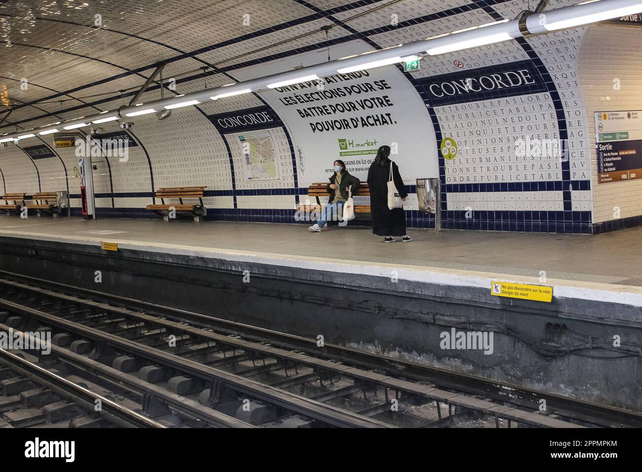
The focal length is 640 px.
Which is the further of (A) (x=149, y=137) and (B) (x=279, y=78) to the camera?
(A) (x=149, y=137)

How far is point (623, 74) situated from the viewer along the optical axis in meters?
9.41

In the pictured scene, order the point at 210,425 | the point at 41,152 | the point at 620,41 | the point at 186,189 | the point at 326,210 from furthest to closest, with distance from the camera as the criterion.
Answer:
1. the point at 41,152
2. the point at 186,189
3. the point at 326,210
4. the point at 620,41
5. the point at 210,425

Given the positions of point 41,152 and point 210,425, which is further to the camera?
point 41,152

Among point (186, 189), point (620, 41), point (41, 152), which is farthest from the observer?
point (41, 152)

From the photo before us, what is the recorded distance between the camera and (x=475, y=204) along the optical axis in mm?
10594

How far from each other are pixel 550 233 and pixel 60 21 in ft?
28.2

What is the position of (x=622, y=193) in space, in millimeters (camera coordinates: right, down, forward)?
(4588, -649, 9680)

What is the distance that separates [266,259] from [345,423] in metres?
4.00

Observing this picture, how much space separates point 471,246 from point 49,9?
7296 millimetres

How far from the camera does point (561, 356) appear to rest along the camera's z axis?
5.81 m

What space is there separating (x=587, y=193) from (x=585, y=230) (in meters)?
0.57

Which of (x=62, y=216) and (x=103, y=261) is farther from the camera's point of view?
(x=62, y=216)

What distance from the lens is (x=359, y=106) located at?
1185 cm

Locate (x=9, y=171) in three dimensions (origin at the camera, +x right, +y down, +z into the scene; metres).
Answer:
(-13.96, -2.88, 28.52)

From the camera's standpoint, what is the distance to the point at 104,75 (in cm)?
1444

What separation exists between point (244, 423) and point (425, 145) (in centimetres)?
704

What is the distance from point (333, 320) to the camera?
26.7 feet

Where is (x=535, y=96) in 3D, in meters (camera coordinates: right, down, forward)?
(3.12, -2.03, 9.25)

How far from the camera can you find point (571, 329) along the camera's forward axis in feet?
18.8

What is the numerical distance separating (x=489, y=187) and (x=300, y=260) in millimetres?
3723

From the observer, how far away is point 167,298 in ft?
36.4

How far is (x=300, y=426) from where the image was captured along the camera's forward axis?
5.32 meters
